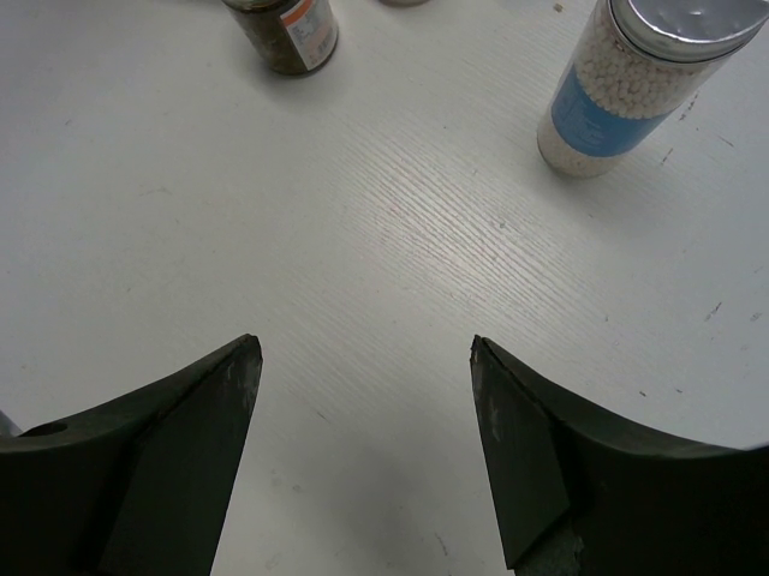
I need to line up with the small jar at x=644, y=53. How far sideways?
A. left 106 millimetres
B. right 106 millimetres

B. right 106 millimetres

How much does the wrist need to advance for the fingertips to be even with the small jar at x=644, y=53?
A. 106 millimetres
B. 166 millimetres
C. 43 millimetres
D. 68 millimetres

A. 106 millimetres

